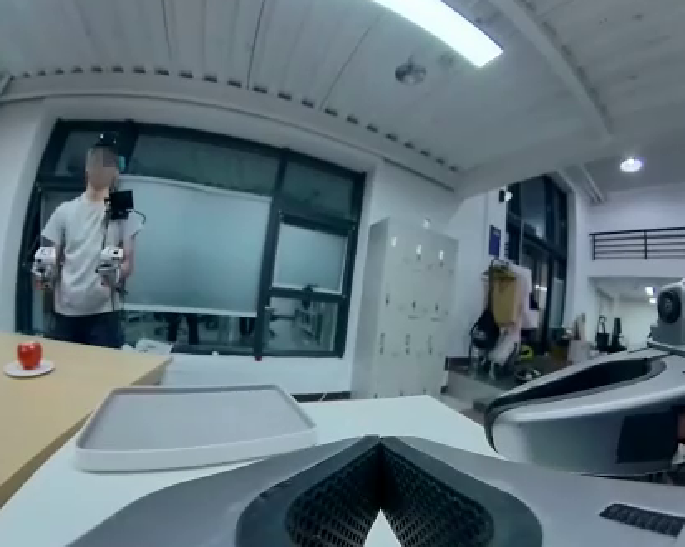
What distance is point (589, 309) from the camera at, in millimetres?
Roughly 5175 millimetres from the viewpoint.
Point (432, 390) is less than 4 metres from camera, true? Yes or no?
Yes
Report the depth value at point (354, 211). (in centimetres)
295.9 centimetres.
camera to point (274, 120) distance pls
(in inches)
I'd estimate 90.4 inches.
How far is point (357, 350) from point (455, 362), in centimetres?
Best guess: 151.6 centimetres.
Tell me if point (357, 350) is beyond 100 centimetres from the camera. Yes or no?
Yes
